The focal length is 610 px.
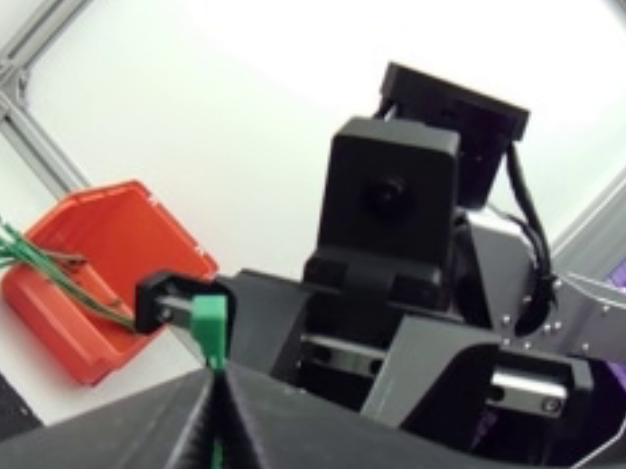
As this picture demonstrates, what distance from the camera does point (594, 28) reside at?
29.44 inches

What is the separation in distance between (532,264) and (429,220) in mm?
116

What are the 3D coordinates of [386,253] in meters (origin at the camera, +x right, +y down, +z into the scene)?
(0.026, 0.007, 0.215)

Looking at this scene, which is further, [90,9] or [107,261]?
[90,9]

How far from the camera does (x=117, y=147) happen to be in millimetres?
809

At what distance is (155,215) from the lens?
0.687m

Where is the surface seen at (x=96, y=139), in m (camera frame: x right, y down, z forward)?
(-0.300, -0.133, 0.810)

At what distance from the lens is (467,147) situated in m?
0.258

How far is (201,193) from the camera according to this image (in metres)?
0.810

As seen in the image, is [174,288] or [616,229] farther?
[616,229]

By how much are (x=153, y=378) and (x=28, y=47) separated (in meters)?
0.493

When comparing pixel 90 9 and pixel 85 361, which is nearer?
pixel 85 361

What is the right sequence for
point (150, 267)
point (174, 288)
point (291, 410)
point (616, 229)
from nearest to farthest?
point (291, 410) < point (174, 288) < point (150, 267) < point (616, 229)

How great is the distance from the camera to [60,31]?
0.787m

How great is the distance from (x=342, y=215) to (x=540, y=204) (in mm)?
642

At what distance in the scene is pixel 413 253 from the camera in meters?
0.213

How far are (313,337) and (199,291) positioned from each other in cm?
4.8

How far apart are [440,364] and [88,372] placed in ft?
1.408

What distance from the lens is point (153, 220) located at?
2.256ft

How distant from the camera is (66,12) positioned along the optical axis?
764mm

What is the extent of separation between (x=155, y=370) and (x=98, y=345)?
0.639 ft

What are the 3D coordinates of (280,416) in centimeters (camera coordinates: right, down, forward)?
(-0.4, 2.2, 7.4)

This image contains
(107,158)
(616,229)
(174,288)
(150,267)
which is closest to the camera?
(174,288)
